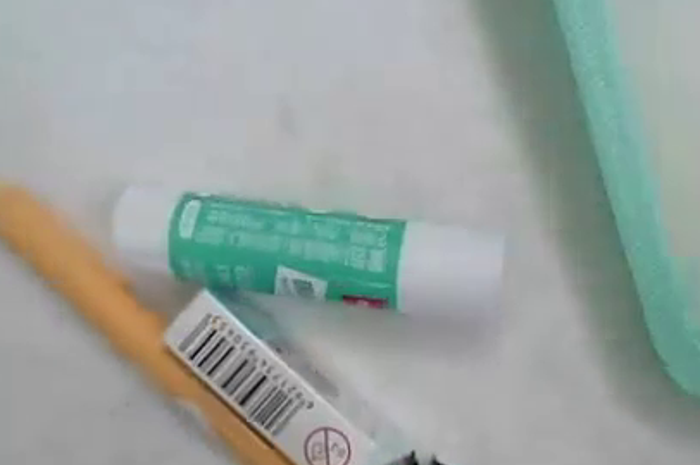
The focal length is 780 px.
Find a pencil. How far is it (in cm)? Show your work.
Location: (62, 257)
Opposite edges: (128, 357), (163, 321)
Span in pixels = √((163 - 128)² + (357 - 321)²) = 50 px
True span ≈ 1.0 cm
Depth = focal length · true span / span in pixels = 780 · 1.0 / 50 = 15.6 cm
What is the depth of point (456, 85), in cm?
15.4
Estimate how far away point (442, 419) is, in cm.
16.7
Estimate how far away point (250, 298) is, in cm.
16.2
